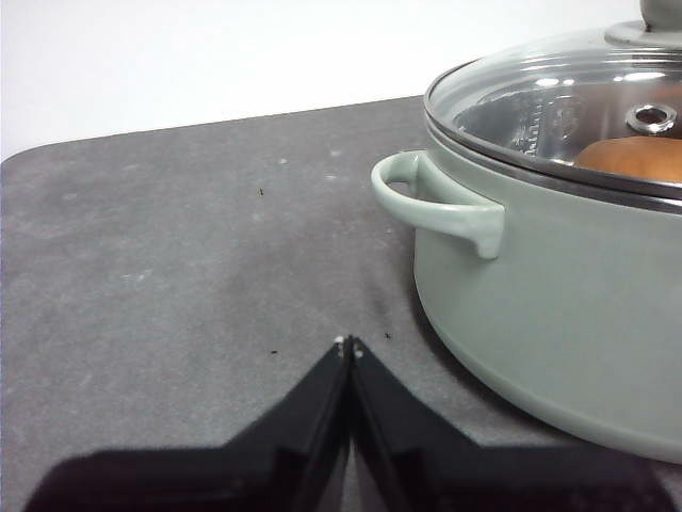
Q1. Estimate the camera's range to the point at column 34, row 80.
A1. 656 mm.

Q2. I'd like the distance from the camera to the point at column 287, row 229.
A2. 440 mm.

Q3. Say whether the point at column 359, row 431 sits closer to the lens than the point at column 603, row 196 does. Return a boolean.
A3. True

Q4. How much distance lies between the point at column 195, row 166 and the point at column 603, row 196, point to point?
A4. 509 mm.

